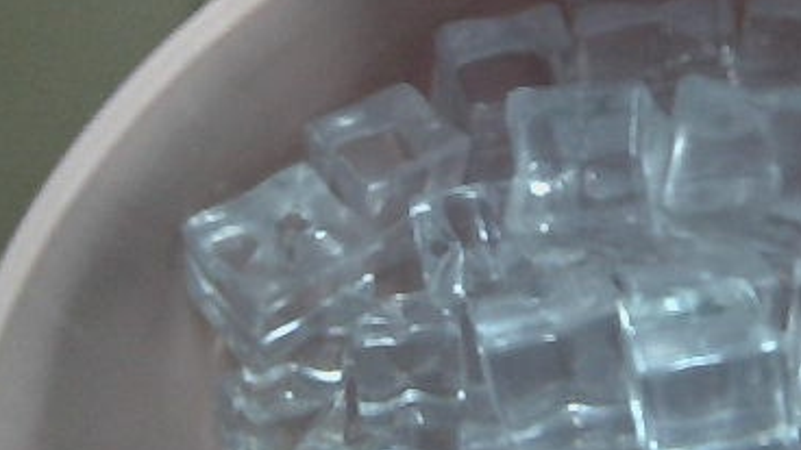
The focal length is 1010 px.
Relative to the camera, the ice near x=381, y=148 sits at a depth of 16.9 cm.
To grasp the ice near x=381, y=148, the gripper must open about 2.1 cm.
